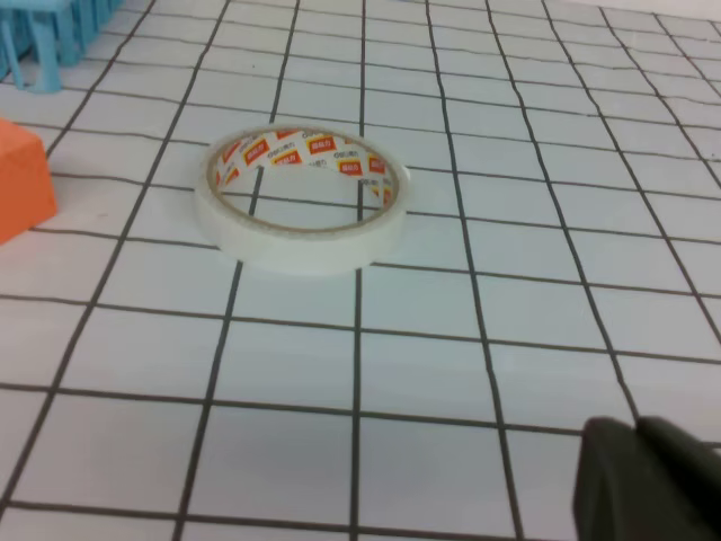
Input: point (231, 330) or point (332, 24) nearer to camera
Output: Point (231, 330).
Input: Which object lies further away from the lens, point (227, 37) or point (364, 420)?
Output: Point (227, 37).
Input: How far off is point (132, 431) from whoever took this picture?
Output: ~20.7 centimeters.
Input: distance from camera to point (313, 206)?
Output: ~30.0 centimeters.
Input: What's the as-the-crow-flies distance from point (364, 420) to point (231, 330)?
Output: ~5.7 centimeters.
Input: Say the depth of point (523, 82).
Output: ~42.9 centimeters.
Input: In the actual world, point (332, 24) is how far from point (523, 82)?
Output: ~13.0 centimeters.
